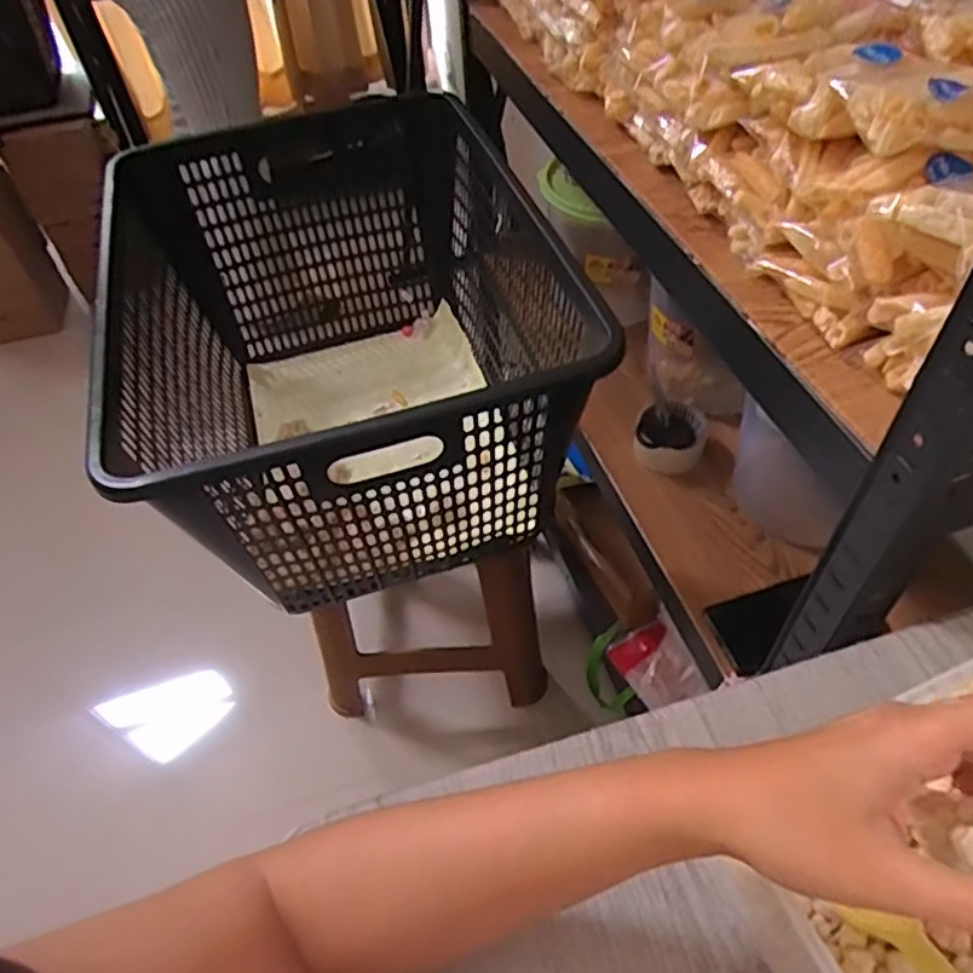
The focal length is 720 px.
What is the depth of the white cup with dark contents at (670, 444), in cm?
86.8
